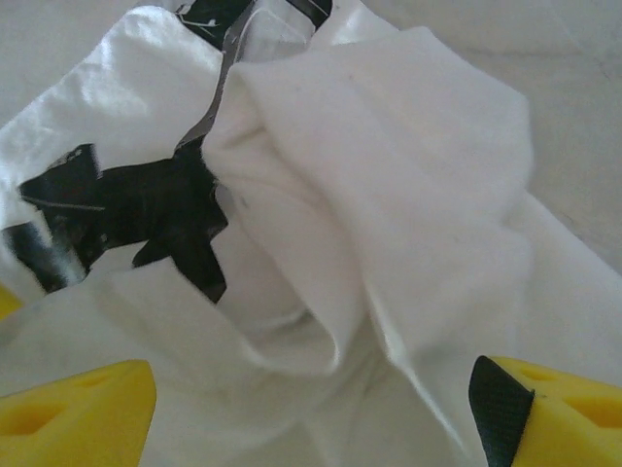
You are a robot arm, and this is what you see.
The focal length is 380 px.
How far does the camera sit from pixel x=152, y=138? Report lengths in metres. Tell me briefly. In camera coordinates, pixel x=152, y=138 has a depth of 0.184m.
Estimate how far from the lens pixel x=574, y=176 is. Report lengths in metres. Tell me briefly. The depth at pixel x=574, y=176 is 0.144m.
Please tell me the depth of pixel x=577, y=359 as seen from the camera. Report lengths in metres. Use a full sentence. Seen from the camera, pixel x=577, y=359 lies at a depth of 0.130m.
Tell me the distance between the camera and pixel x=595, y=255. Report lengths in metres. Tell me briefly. The camera sees pixel x=595, y=255 at a depth of 0.136m.
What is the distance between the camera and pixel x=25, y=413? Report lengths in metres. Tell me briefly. In camera coordinates, pixel x=25, y=413 has a depth of 0.071m.
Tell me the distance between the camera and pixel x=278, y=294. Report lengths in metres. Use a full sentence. The distance from the camera to pixel x=278, y=294 comes out to 0.160m.
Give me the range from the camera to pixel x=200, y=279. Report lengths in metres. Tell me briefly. In camera coordinates, pixel x=200, y=279 has a depth of 0.161m.
